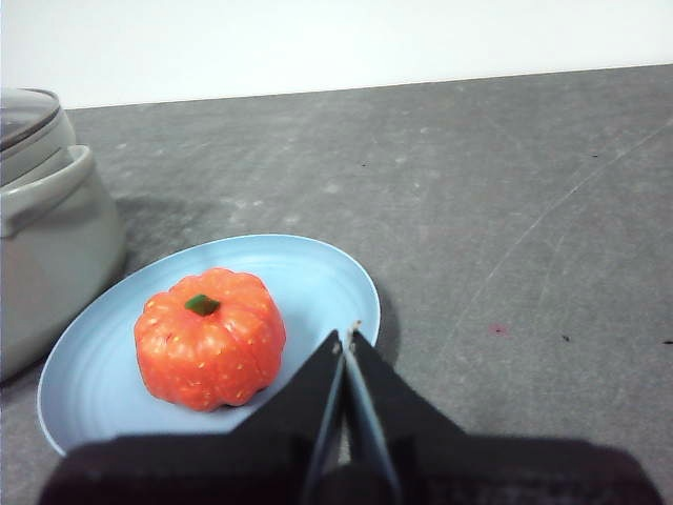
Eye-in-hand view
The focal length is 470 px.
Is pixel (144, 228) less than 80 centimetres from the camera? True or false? true
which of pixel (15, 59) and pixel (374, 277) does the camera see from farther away pixel (15, 59)
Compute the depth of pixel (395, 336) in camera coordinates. 29.4 centimetres
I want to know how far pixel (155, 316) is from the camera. 25.2 centimetres
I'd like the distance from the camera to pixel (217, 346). 23.4 centimetres
